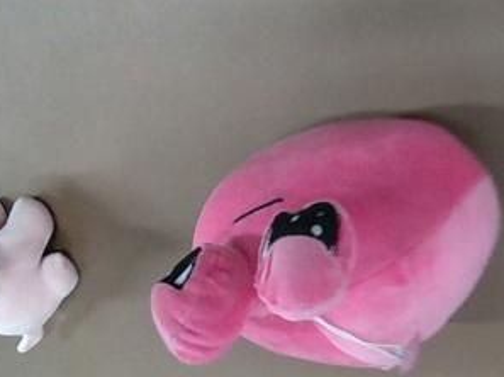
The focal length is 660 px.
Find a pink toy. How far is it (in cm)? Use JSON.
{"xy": [343, 243], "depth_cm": 28.4}
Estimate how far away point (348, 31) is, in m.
0.43
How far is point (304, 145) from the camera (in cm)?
37.4
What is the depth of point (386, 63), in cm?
42.4
